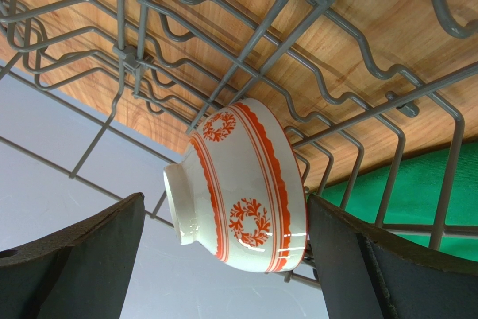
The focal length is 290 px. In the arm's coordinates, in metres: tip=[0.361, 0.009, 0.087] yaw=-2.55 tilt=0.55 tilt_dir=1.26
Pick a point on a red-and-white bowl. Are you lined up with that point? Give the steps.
Red-and-white bowl: at (242, 192)
Going straight down, the gripper lands at: (225, 198)
Error right in the image ≈ 0.006 m
Error up in the image ≈ 0.008 m
Image right, in the arm's axes = (cos(yaw), sin(yaw)) = (cos(-2.55), sin(-2.55)) = (-0.830, -0.558)
Image up, in the arm's axes = (-sin(yaw), cos(yaw)) = (0.558, -0.830)
Move = error right × image right + error up × image up = 0.006 × (-0.830, -0.558) + 0.008 × (0.558, -0.830) = (-0.001, -0.010) m
Target = tip + move = (0.361, 0.009) + (-0.001, -0.010) = (0.360, -0.001) m
Distance to move = √((-0.001)² + (-0.010)²) = 0.010 m
Lined up (within 0.02 m)? 0.010 < 0.02, so yes
